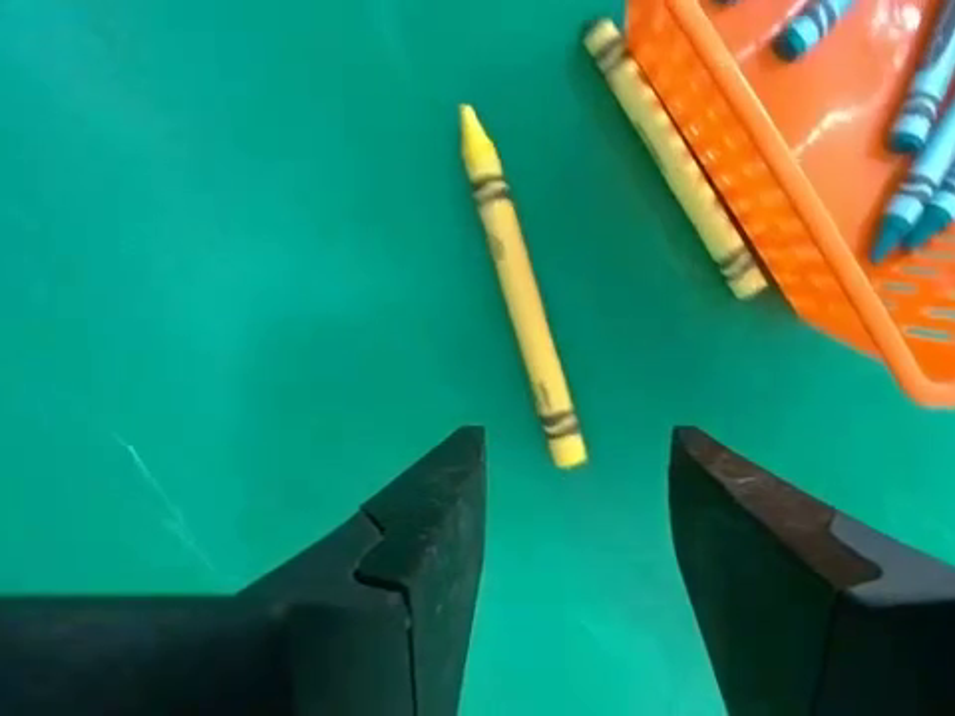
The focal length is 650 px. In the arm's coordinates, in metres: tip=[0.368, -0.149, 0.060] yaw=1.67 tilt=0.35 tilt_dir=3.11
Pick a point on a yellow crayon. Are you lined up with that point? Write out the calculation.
Yellow crayon: pixel (562, 428)
Going straight down, the gripper lands at: (560, 426)
Offset right in the image ~ 0.001 m
Offset up in the image ~ 0.000 m
Image right, in the arm's axes = (cos(yaw), sin(yaw)) = (cos(1.67), sin(1.67)) = (-0.099, 0.995)
Image up, in the arm's axes = (-sin(yaw), cos(yaw)) = (-0.995, -0.099)
Move = offset right * image right + offset up * image up = 0.001 * (-0.099, 0.995) + 0.000 * (-0.995, -0.099) = (0.000, 0.001) m
New position = tip + move = (0.368, -0.149) + (0.000, 0.001) = (0.368, -0.148) m
Length of the move = sqrt(0.000**2 + 0.001**2) = 0.001 m
Lined up (within 0.02 m)? 0.001 < 0.02, so yes
